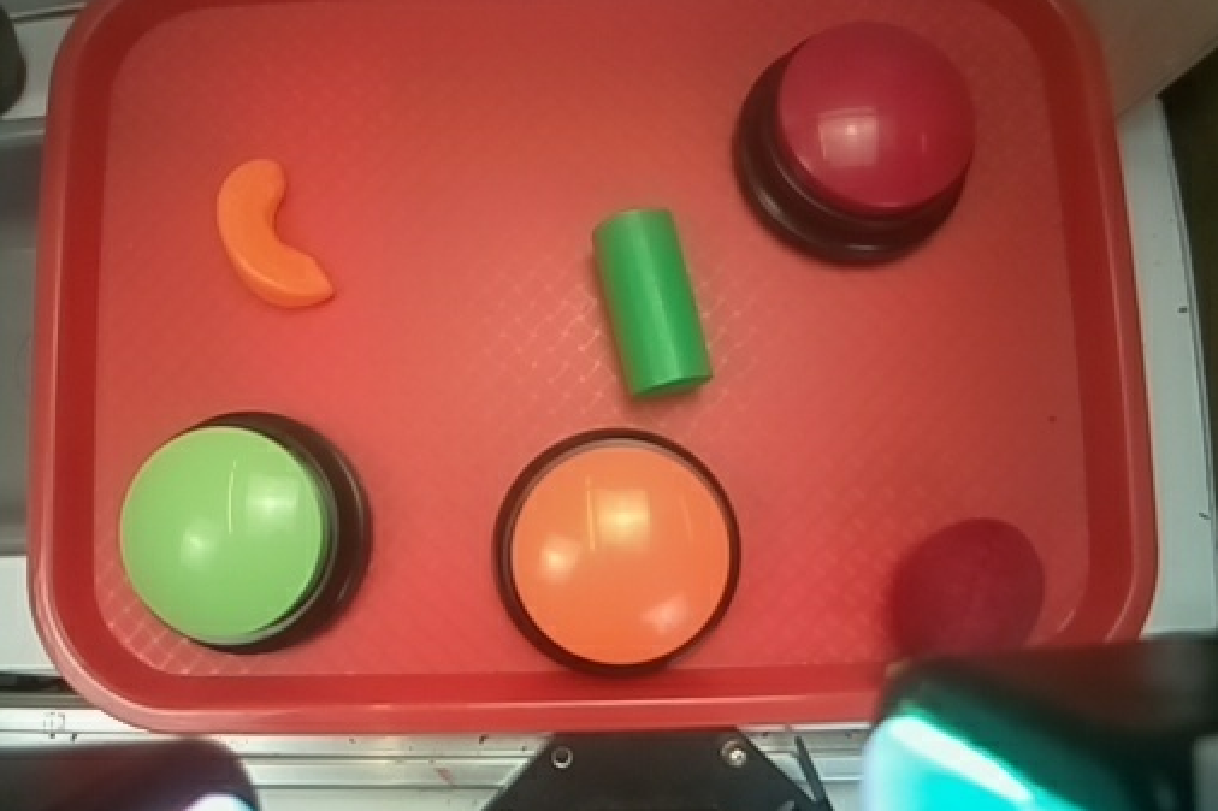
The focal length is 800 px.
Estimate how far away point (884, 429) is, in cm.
31.2
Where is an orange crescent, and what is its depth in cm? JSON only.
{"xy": [270, 239], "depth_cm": 31.2}
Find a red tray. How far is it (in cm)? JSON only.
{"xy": [448, 58], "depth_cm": 32.5}
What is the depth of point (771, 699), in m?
0.294
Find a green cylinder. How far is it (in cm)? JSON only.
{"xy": [651, 302], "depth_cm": 29.3}
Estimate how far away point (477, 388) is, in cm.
31.7
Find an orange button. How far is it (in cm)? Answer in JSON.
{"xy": [615, 545], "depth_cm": 27.0}
